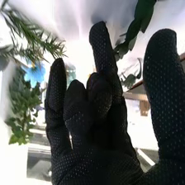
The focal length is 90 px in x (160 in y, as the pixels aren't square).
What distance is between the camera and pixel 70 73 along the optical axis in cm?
22.2

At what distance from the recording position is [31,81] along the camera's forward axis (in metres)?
0.216

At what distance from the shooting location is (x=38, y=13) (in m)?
0.102

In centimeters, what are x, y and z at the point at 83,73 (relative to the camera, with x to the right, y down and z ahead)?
(-2.4, -2.5, 23.2)

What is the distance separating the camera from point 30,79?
0.710 ft

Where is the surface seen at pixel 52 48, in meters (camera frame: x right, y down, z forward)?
(-0.059, -0.034, 0.134)

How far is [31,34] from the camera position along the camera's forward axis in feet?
0.379

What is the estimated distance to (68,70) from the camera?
0.723 feet

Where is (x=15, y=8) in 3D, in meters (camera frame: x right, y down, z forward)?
(-0.085, -0.050, 0.100)

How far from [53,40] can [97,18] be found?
0.072m

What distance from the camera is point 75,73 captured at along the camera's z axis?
0.762ft

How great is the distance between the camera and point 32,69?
0.713 ft

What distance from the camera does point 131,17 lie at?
97 mm
